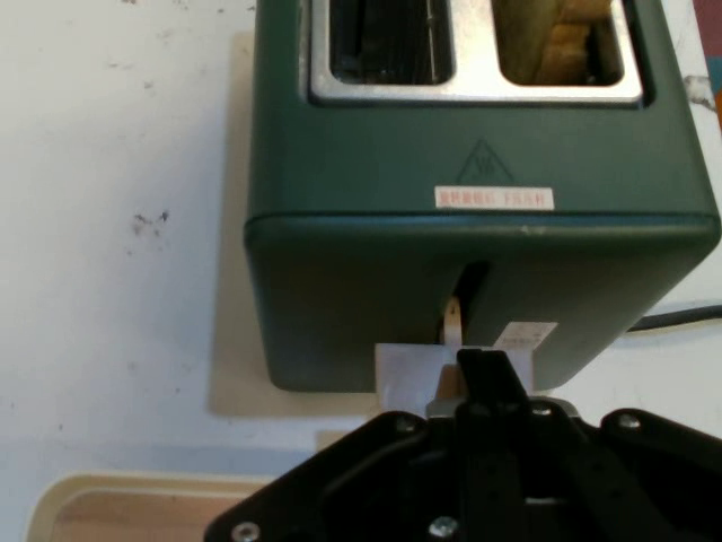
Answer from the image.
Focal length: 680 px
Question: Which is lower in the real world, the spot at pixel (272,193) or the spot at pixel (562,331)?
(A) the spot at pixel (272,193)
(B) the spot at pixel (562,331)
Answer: (B)

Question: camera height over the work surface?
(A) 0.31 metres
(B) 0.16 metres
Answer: (A)

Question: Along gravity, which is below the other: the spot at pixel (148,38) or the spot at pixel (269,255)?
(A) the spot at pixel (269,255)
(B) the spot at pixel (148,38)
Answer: (B)

